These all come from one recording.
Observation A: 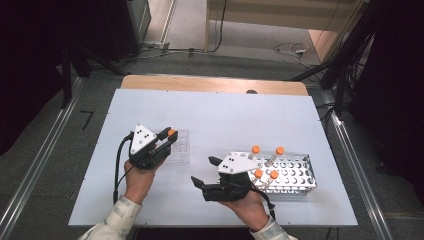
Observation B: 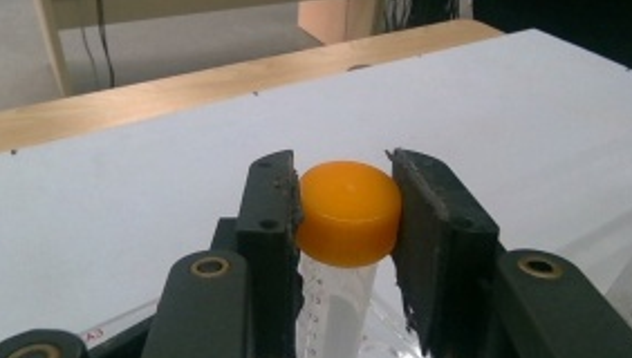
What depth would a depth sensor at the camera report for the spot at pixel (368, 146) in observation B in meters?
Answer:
0.39 m.
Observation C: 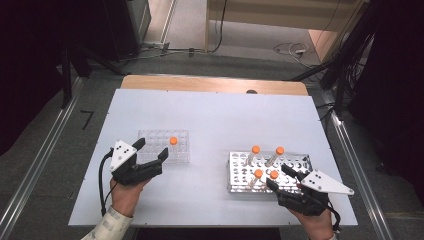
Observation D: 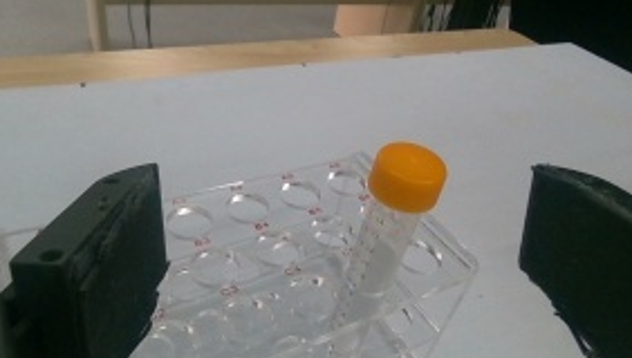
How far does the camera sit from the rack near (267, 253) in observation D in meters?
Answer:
0.17 m.
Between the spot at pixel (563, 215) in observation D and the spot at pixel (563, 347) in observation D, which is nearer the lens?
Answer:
The spot at pixel (563, 215) in observation D.
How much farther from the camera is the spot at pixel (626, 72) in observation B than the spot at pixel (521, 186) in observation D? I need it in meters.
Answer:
0.17 m.
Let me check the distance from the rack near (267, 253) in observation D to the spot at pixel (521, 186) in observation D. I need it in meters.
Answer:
0.26 m.
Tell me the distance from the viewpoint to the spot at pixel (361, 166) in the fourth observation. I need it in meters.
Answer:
0.22 m.
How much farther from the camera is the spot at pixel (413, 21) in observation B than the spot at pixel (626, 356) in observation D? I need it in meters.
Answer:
1.53 m.
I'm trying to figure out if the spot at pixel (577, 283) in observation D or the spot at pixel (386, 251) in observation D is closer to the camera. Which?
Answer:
The spot at pixel (577, 283) in observation D.
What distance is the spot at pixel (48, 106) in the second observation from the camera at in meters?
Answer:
0.43 m.
